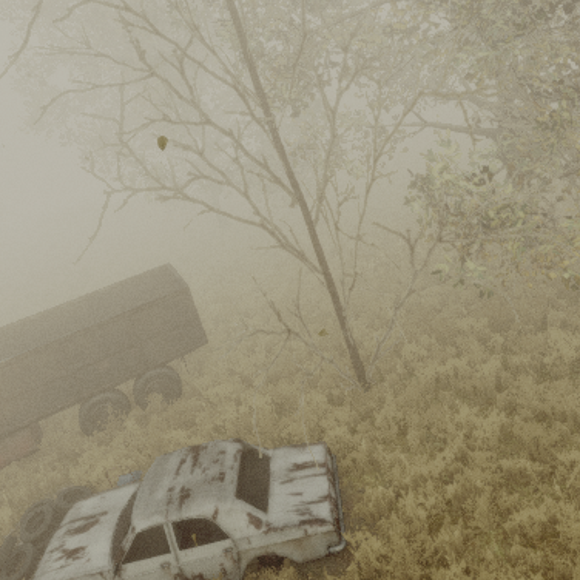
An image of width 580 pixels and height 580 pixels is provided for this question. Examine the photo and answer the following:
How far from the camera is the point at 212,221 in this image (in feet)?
96.3

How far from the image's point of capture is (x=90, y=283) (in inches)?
946

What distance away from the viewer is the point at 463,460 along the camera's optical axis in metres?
8.02

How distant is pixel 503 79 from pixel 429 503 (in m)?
7.04

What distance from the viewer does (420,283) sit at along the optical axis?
13.1 meters

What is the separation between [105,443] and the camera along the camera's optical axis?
11188mm

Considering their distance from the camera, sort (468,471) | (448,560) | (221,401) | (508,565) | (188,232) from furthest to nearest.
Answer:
(188,232) → (221,401) → (468,471) → (448,560) → (508,565)

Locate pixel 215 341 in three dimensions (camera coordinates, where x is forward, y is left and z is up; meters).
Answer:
(13.50, 1.99, -1.27)

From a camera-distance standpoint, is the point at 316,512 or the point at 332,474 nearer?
the point at 316,512

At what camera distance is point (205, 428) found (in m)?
10.2

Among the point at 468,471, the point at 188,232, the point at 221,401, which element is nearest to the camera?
the point at 468,471

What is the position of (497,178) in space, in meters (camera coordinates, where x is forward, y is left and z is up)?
(20.67, -8.91, 4.88)

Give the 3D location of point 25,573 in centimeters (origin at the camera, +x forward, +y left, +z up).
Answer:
(839, 408, -426)

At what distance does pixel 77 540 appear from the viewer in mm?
7669

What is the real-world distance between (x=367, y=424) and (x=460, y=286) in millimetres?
3005

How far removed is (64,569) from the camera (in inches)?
288

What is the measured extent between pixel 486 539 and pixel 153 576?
431 cm

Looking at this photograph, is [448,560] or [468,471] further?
[468,471]

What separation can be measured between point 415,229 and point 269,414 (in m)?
10.4

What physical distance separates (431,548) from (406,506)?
692 mm

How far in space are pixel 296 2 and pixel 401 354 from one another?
818cm

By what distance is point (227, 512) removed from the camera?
271 inches
